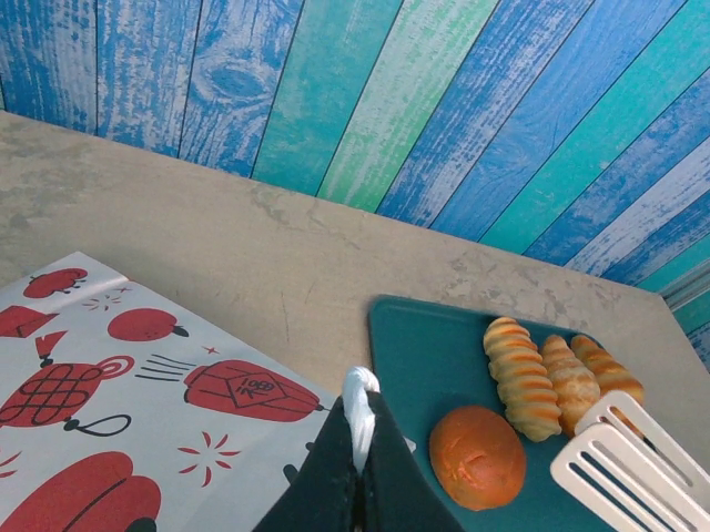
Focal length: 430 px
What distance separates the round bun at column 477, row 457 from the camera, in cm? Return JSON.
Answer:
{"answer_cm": 39}
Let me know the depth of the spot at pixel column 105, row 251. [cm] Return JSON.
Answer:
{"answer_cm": 42}
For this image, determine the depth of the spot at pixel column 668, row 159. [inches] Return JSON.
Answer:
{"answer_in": 24}
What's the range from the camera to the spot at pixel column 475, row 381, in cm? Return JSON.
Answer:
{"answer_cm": 50}
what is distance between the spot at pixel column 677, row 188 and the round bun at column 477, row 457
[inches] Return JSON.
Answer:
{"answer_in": 22}
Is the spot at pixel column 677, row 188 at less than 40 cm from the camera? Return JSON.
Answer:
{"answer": false}
